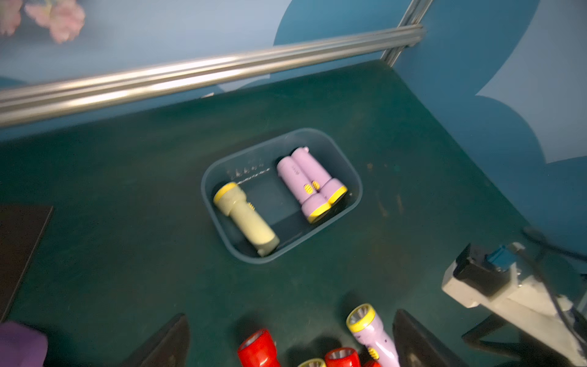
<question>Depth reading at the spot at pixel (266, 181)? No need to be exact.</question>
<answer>Its depth is about 38 centimeters.</answer>
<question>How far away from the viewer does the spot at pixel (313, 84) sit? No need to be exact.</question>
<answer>I'd estimate 52 centimeters.</answer>
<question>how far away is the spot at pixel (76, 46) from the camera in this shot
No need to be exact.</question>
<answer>Approximately 29 centimeters.</answer>
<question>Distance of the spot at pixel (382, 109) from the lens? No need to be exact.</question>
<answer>The spot at pixel (382, 109) sits about 54 centimeters away.</answer>
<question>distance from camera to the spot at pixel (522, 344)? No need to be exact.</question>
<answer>Around 18 centimeters.</answer>
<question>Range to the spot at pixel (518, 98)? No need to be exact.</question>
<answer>I'd estimate 45 centimeters.</answer>
